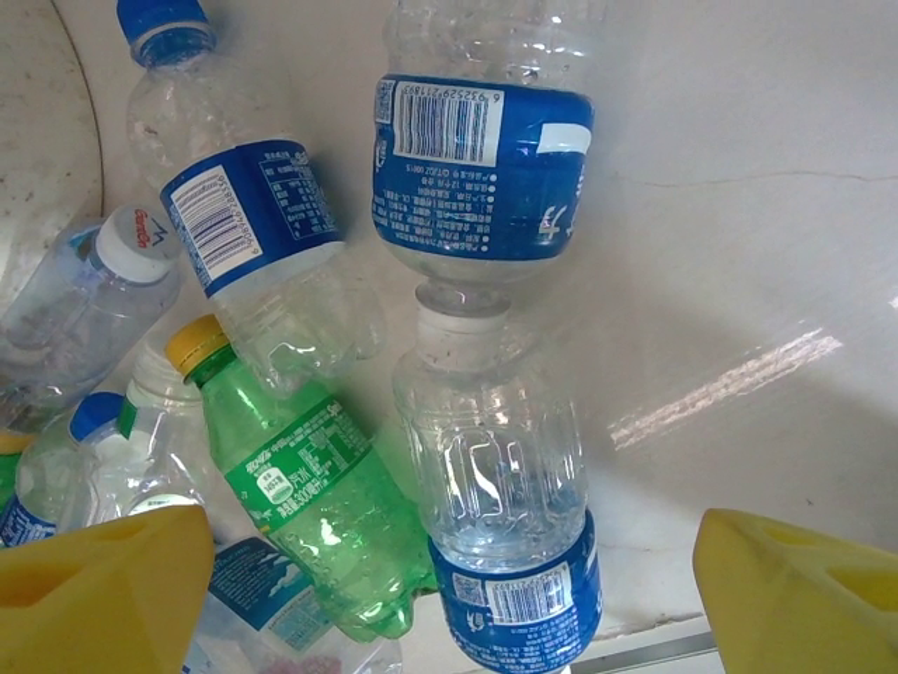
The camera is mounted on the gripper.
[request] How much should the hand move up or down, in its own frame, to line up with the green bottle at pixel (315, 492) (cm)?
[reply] Down by 8.4 cm
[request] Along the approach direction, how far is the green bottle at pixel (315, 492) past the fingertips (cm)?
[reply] About 10.1 cm
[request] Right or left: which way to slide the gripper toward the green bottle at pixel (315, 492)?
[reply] Left
